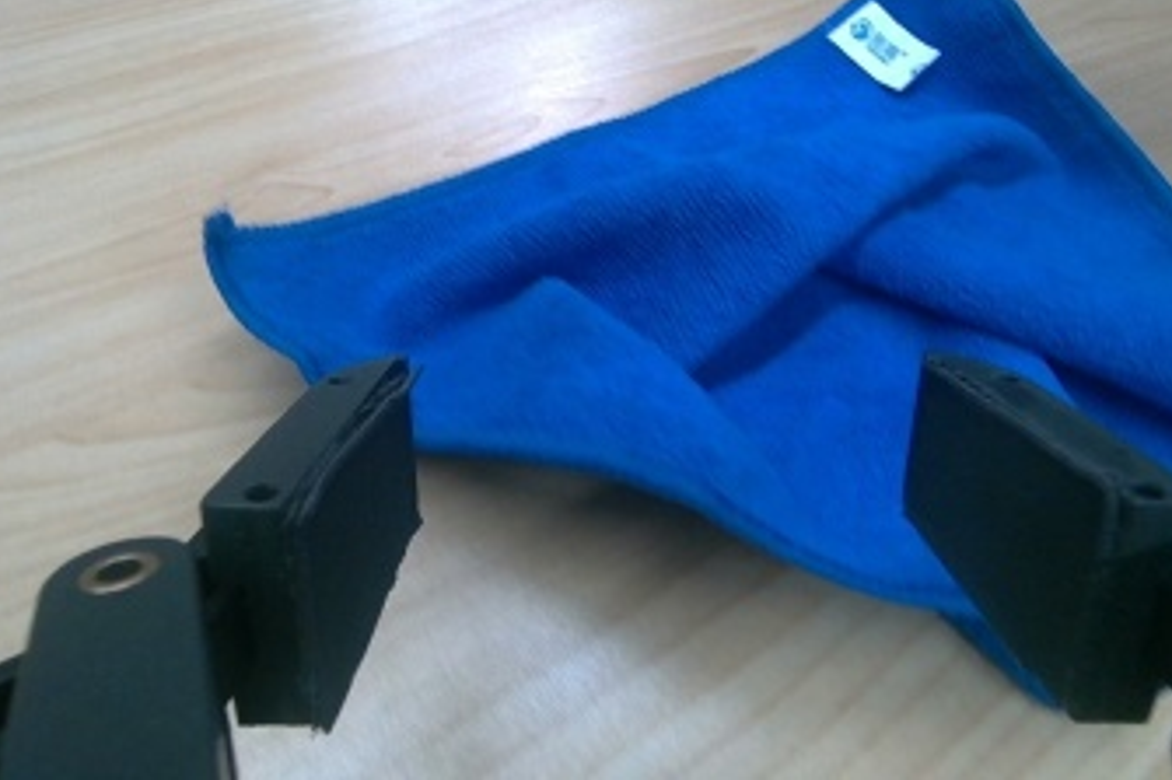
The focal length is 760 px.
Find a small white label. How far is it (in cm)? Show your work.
Pixel: (876, 40)
Edge pixels: (847, 17), (918, 75)
Size in pixels = sqrt((918 - 847)^2 + (75 - 17)^2) = 92 px
Physical size ≈ 3.5 cm
Distance = focal length * physical size / size in pixels = 760 * 3.5 / 92 = 28.9 cm
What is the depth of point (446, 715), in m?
0.144
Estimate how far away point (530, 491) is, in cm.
17.3
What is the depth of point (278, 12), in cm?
28.4
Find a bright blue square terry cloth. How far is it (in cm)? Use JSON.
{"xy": [669, 295], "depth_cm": 18.6}
